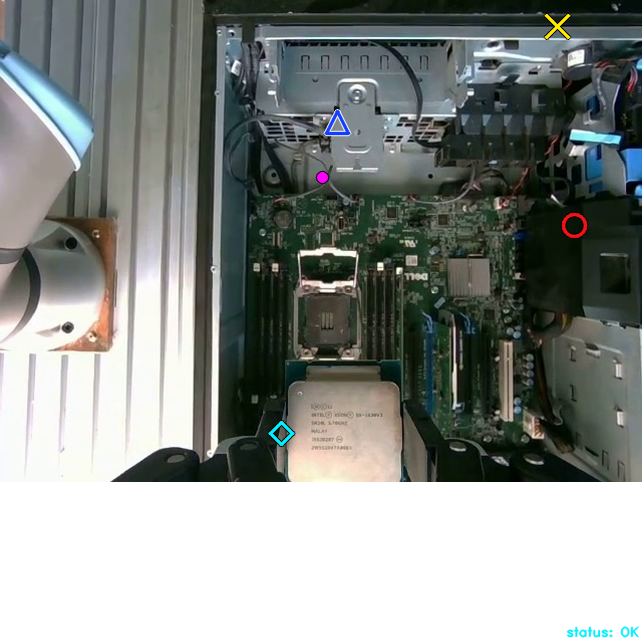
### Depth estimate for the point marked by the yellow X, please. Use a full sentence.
The point marked by the yellow X sits 31 cm from the camera.

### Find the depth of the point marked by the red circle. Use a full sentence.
The point marked by the red circle lies at roughly 34 cm from the camera.

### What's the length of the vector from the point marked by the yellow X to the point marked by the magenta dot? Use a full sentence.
The distance from the point marked by the yellow X to the point marked by the magenta dot is 26 cm.

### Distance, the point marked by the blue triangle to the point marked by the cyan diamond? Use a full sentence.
The 3D distance between the point marked by the blue triangle and the point marked by the cyan diamond comes to 30 cm.

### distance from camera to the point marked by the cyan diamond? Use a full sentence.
The z-distance from the camera to the point marked by the cyan diamond is 13 cm.

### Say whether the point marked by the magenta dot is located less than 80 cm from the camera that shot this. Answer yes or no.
Yes

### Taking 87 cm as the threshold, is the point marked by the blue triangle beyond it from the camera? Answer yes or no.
No

